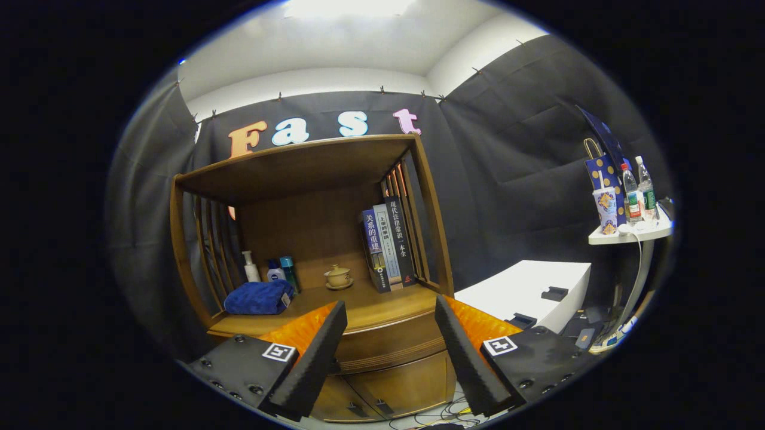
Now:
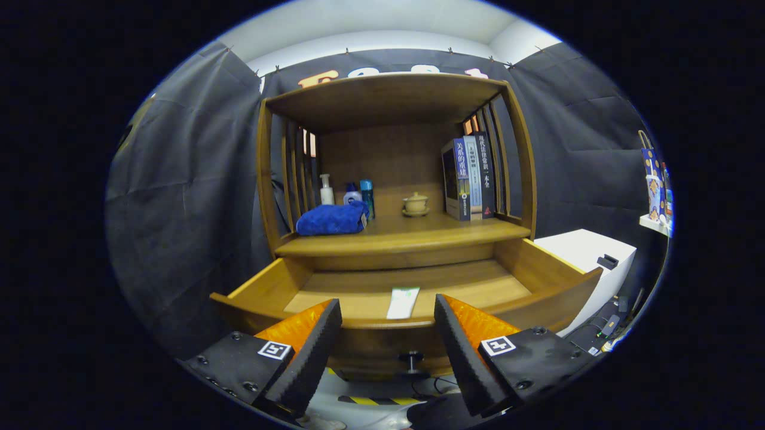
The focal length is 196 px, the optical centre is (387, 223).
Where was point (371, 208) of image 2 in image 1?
[295, 284]
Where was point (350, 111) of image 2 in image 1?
[261, 185]
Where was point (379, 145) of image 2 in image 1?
[296, 215]
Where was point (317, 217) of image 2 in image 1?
[240, 298]
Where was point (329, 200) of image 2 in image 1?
[254, 277]
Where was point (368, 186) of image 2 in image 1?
[288, 263]
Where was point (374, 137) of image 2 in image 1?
[291, 207]
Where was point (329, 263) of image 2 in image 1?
hidden
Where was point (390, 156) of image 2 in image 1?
[308, 227]
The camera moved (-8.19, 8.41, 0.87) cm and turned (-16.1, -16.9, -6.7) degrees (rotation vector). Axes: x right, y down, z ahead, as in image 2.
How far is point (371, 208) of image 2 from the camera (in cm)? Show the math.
Same point in image 1: (295, 284)
Lens distortion: too large to triangulate
Estimated depth ≈ 67.4 cm
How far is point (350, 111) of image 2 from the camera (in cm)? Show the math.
Same point in image 1: (261, 185)
Lens distortion: too large to triangulate
Estimated depth ≈ 48.4 cm
